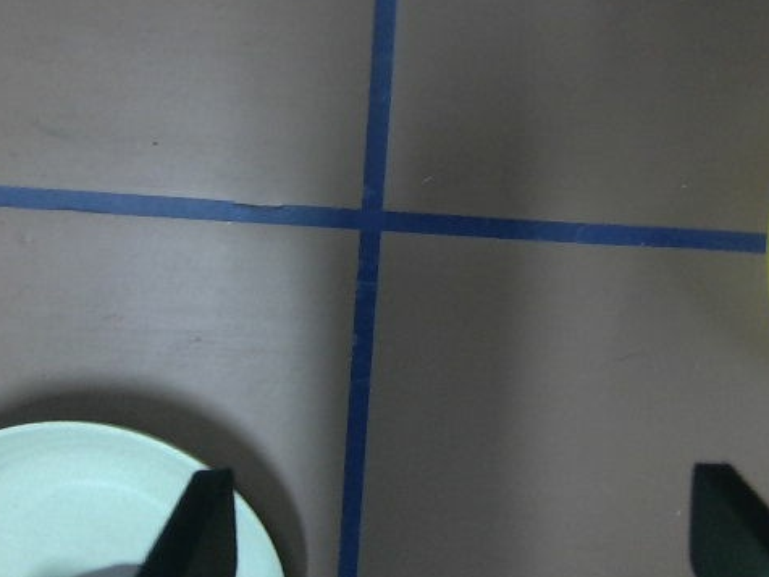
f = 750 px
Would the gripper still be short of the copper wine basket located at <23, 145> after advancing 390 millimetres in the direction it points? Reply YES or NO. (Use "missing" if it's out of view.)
missing

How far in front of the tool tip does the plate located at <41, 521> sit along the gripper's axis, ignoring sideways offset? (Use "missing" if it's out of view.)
199 millimetres

